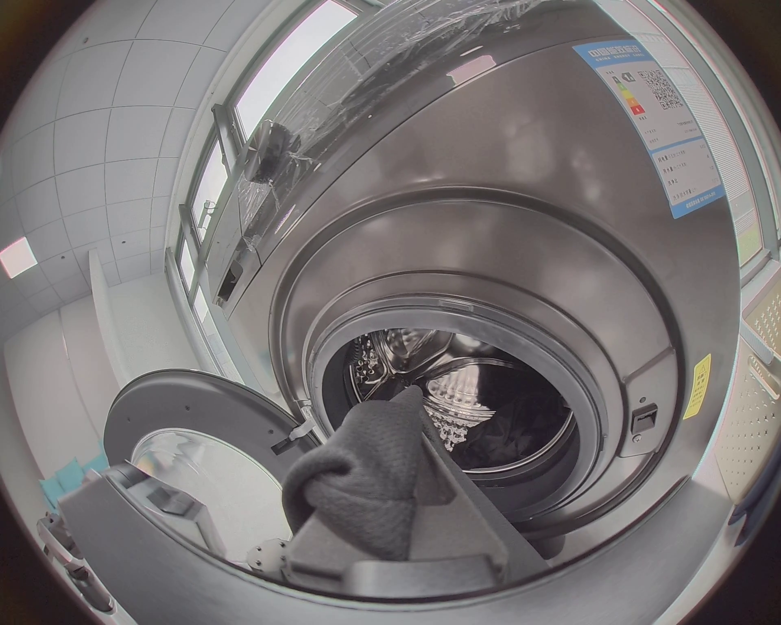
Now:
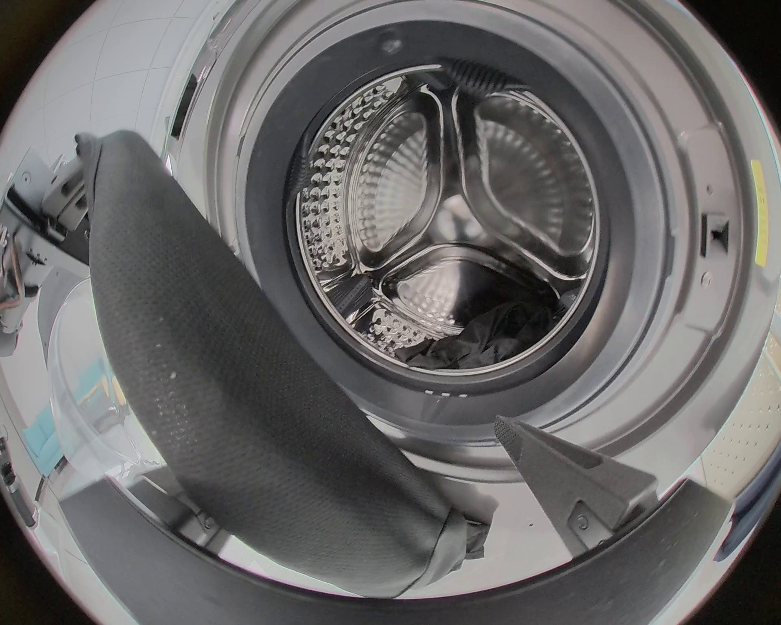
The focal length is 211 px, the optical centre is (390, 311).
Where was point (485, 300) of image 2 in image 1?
[504, 389]
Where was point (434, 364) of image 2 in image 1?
[473, 462]
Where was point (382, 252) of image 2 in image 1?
[410, 359]
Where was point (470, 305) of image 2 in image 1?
[492, 392]
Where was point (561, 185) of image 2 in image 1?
hidden
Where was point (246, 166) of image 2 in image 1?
[322, 372]
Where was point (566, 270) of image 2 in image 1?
hidden
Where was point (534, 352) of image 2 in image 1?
[540, 455]
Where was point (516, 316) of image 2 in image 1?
[531, 405]
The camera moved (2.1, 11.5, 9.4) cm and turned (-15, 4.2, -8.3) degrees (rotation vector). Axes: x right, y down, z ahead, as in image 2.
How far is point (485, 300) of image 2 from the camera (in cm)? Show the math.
In image 1: (504, 389)
Lens distortion: too large to triangulate
Depth by eye ≈ 39.7 cm
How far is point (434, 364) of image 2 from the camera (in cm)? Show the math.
In image 1: (473, 462)
Lens distortion: too large to triangulate
Depth by eye ≈ 26.2 cm
